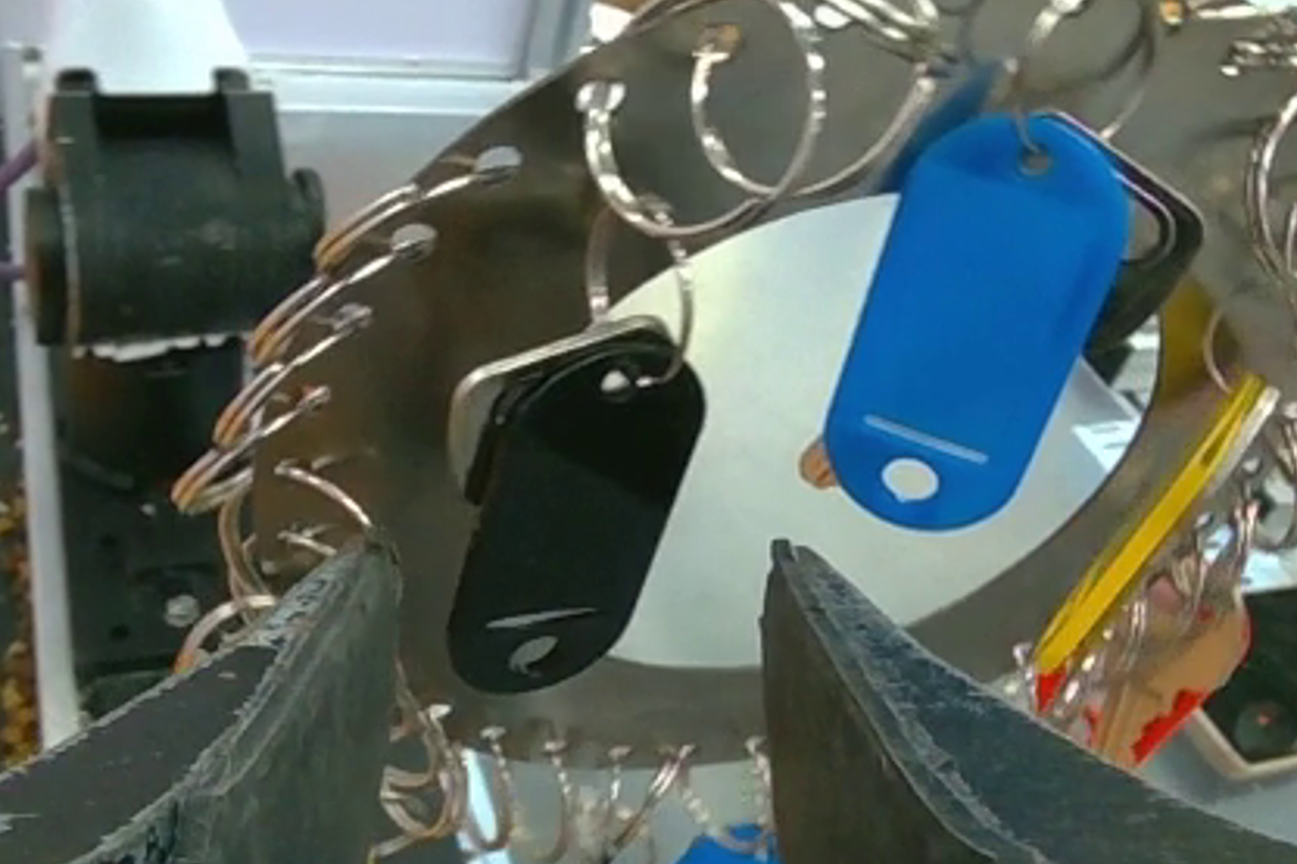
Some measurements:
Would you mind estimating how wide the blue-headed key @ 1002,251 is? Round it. 2 centimetres
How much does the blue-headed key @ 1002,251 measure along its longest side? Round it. Probably 4 centimetres.
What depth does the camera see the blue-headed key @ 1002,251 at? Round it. About 13 centimetres.
